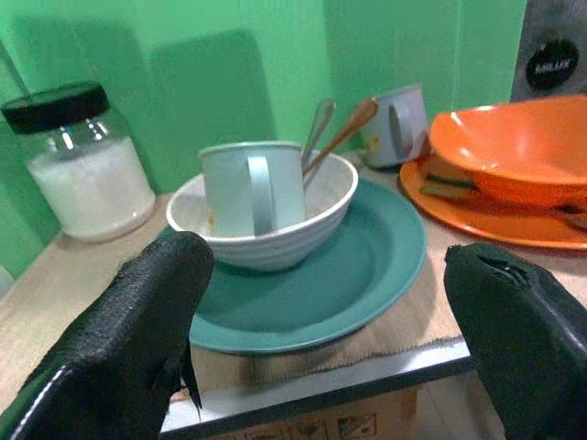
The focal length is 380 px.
Does the pale mug @ (242,189) sit beyond the 10 centimetres mark from the camera? True or false? -> True
Say how far the white bowl @ (284,247) is from the pale mug @ (242,189). -> 5.2 centimetres
depth of the spot at (549,210) -> 33.0 centimetres
I want to know how far the spot at (552,47) is from the spot at (425,366). -> 79.1 centimetres
How far back from the lens is the teal plate @ (367,266)? -> 30.0 centimetres
For this image, determine the depth of the white bowl @ (284,247). -> 26.6 centimetres
How far are the spot at (549,210) and the teal plate @ (367,266) from each other? -> 17.8 centimetres
Is the spot at (552,47) less than 100 centimetres out from the lens? True or false? -> True
